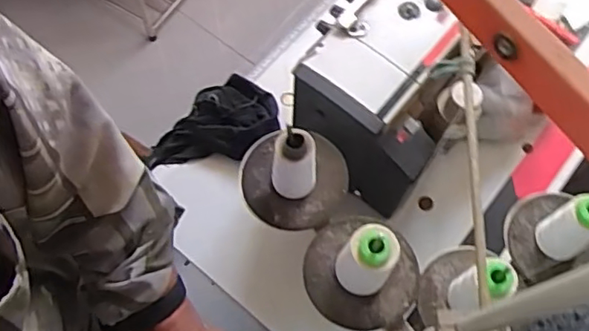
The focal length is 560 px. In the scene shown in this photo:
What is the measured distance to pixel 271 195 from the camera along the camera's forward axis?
2.179ft

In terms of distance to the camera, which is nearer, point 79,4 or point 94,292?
point 94,292

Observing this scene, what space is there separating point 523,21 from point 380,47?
52.9cm

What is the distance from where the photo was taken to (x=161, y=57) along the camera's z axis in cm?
202.9

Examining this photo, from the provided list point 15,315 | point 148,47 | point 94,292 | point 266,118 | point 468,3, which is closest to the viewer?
point 468,3

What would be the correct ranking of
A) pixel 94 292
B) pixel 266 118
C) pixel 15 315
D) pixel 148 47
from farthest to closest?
pixel 148 47
pixel 266 118
pixel 94 292
pixel 15 315

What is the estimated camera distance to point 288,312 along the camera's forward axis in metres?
0.846

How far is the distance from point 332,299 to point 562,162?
0.529 meters

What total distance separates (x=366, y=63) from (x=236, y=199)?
32.2cm

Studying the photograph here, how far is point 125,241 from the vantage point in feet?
1.628

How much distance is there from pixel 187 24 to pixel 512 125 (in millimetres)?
1409

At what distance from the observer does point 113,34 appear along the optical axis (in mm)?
2044

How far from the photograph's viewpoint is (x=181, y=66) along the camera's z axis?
2.052 m

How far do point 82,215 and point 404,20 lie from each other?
47.8 cm

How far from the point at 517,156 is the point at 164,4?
145.5 cm

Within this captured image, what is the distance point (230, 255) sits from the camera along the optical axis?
88.8cm

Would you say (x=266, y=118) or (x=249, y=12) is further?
(x=249, y=12)

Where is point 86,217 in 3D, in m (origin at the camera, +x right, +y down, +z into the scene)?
(-0.177, 0.044, 0.477)

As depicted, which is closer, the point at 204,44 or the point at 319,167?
the point at 319,167

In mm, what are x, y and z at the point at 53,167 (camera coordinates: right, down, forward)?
(-170, 1, 395)

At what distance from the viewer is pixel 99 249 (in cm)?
48.1

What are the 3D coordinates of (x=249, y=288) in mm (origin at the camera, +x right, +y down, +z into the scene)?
(-70, 191, 869)

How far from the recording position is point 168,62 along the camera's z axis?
2.039m
